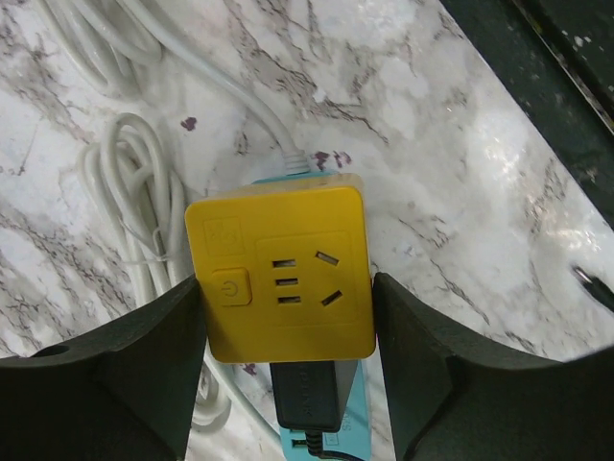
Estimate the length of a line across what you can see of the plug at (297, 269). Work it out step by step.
Real size ~ 5.6 cm
Endpoints: (198, 279), (368, 263)
Size in the image = sqrt((368 - 198)**2 + (279 - 263)**2) = 171 px
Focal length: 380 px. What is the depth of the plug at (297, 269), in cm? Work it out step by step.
Depth = focal length * real size / size in the image = 380 * 5.6 / 171 = 12.4 cm
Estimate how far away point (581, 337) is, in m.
0.20
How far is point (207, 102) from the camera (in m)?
0.21
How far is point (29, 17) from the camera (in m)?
0.22
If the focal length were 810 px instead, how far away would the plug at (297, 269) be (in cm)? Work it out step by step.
Depth = focal length * real size / size in the image = 810 * 5.6 / 171 = 26.5 cm
